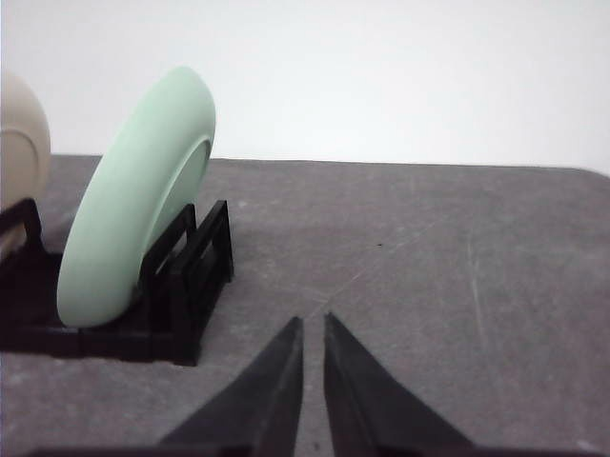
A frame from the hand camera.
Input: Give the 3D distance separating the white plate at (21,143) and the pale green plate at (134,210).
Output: Approx. 175 millimetres
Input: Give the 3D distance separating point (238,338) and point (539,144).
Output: Approx. 602 millimetres
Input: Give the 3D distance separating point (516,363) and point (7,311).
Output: Approx. 394 millimetres
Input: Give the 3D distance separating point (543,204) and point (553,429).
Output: Approx. 381 millimetres
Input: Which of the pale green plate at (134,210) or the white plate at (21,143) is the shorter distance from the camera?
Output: The pale green plate
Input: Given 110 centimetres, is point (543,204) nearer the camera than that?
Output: Yes
